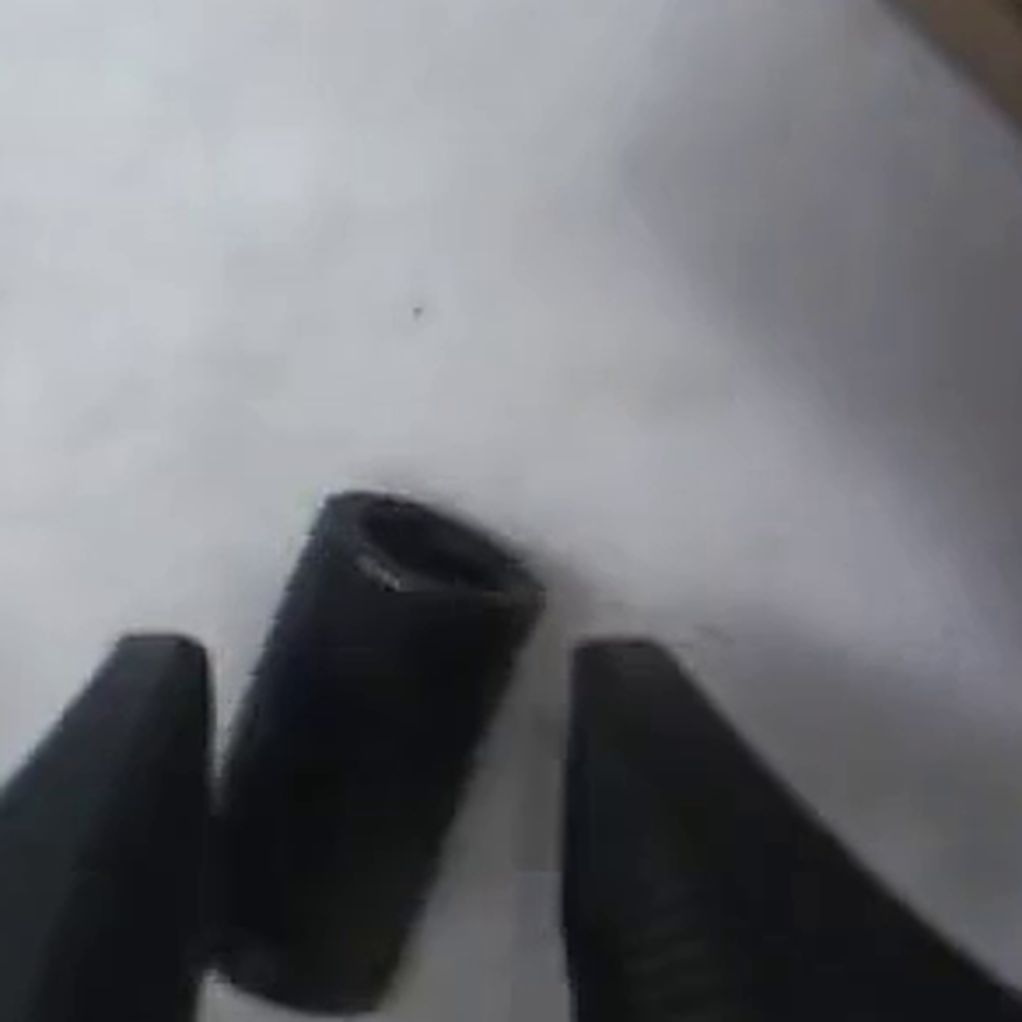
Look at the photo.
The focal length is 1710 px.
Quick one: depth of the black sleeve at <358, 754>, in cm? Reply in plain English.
The distance from the camera to the black sleeve at <358, 754> is 11.8 centimetres.
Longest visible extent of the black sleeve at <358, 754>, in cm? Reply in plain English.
The span of the black sleeve at <358, 754> along its longest direction is 3.6 centimetres.
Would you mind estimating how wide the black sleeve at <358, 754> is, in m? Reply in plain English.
The black sleeve at <358, 754> is roughly 0.017 metres across.
